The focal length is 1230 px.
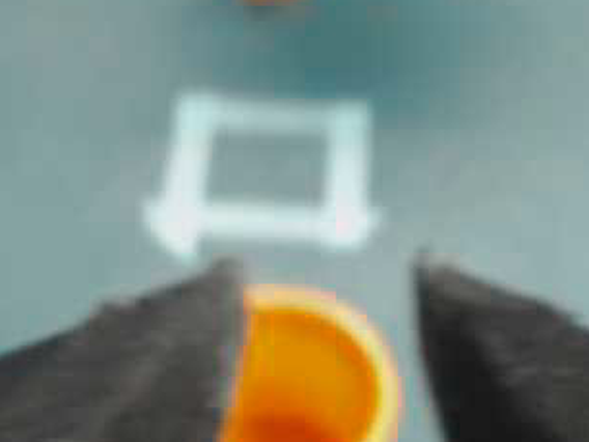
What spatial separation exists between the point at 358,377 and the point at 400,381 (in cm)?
4.7

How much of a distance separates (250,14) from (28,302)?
0.493ft

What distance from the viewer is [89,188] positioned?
16.59 inches

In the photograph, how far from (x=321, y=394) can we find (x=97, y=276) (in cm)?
8.8

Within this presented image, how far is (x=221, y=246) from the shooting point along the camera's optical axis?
1.333 feet

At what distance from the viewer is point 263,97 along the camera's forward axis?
44.9cm

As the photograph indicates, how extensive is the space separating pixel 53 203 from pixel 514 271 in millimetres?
156

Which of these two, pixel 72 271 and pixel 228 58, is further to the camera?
pixel 228 58

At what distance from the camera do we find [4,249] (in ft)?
1.327

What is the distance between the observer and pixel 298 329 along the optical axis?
0.336 m

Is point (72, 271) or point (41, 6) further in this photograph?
point (41, 6)

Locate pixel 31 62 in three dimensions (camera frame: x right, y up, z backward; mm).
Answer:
(-97, 59, -458)

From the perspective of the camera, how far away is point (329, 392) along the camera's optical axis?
35.4 cm

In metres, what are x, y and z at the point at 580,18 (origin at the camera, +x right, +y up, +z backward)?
(0.111, 0.079, -0.477)

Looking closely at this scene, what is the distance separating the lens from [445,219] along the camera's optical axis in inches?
16.34

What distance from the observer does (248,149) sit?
43.3cm

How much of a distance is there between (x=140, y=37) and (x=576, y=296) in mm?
190

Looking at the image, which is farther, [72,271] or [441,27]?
[441,27]

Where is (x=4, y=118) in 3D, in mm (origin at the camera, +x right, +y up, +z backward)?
(-103, 37, -441)

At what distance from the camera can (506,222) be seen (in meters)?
0.414

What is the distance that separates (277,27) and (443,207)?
0.104 m
